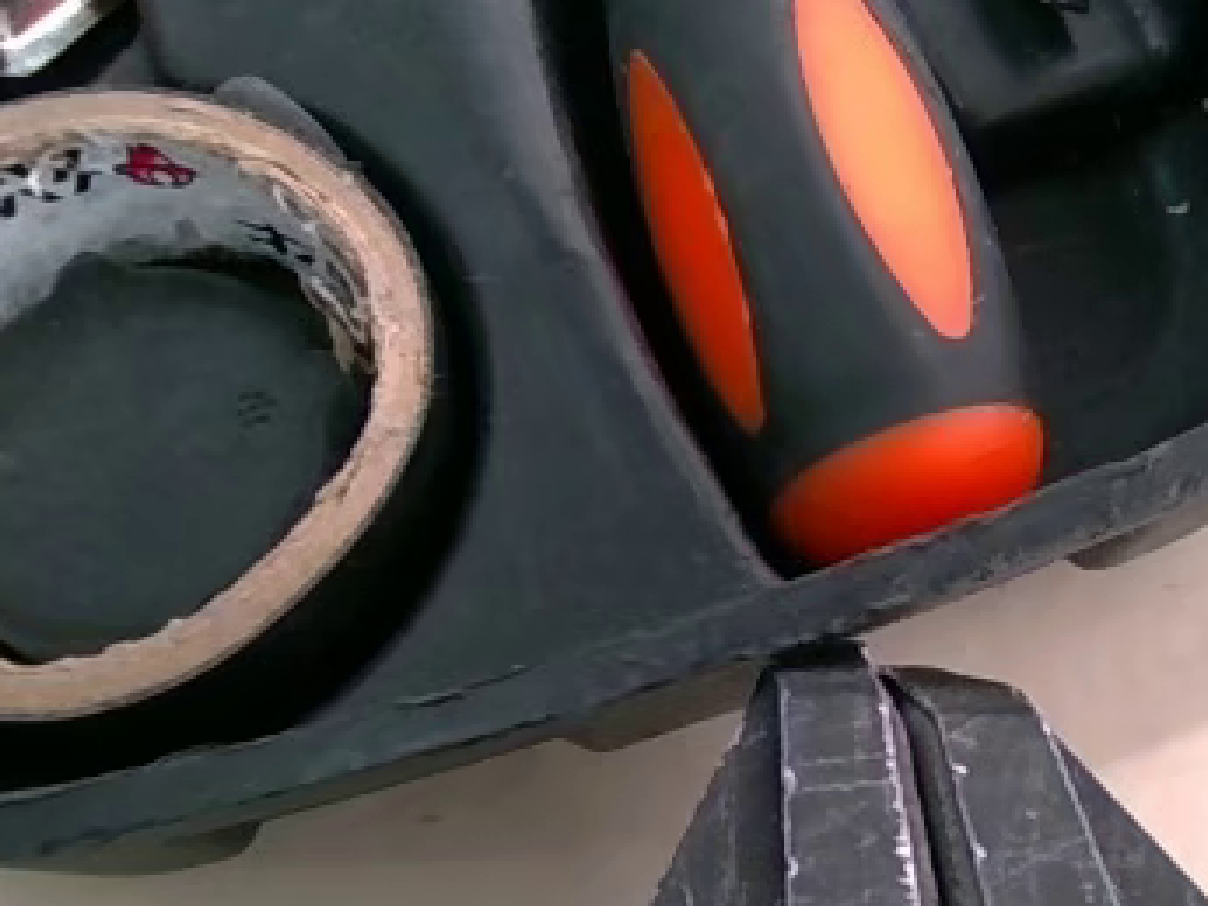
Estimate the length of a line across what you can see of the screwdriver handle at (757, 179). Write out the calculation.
Real size ≈ 2.6 cm
Edge pixels: (640, 215), (955, 119)
Size in the image = √((955 - 640)² + (215 - 119)²) = 329 px
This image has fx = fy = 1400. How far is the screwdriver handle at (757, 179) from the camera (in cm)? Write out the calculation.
Depth = focal length · real size / size in the image = 1400 · 2.6 / 329 = 11.1 cm
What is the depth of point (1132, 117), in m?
0.126
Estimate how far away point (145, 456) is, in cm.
11.0
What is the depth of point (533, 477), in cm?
10.4
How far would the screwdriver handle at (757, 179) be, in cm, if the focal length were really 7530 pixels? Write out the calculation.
Depth = focal length · real size / size in the image = 7530 · 2.6 / 329 = 59.5 cm
